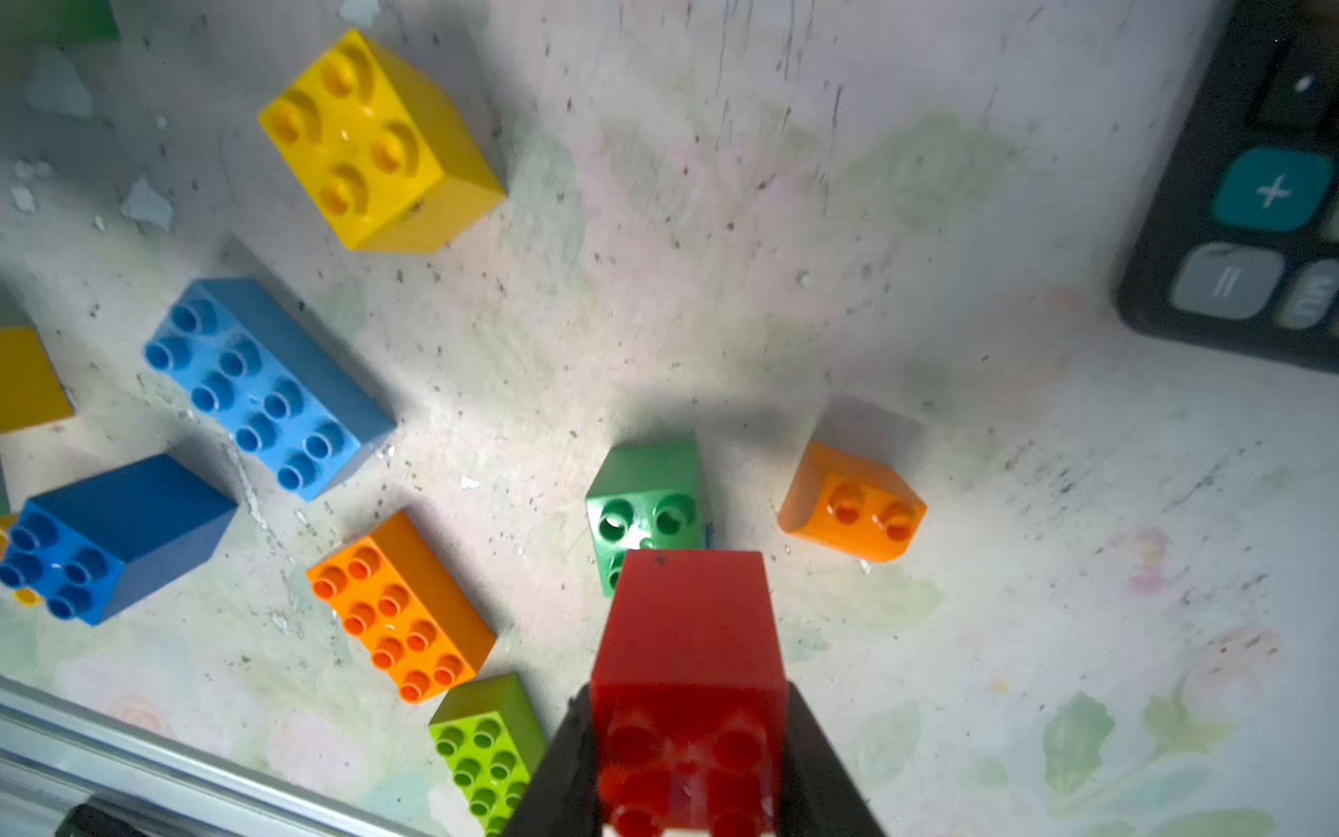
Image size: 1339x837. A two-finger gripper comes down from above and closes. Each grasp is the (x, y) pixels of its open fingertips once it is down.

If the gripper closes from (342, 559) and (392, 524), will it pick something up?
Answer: No

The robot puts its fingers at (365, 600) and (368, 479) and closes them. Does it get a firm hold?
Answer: No

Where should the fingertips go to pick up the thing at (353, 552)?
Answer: [[324, 606], [511, 602]]

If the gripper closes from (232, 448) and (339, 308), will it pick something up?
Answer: Yes

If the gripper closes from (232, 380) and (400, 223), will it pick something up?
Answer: No

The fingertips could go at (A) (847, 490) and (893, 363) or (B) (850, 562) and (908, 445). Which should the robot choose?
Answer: B

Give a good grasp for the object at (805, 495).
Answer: [[821, 550], [863, 433]]

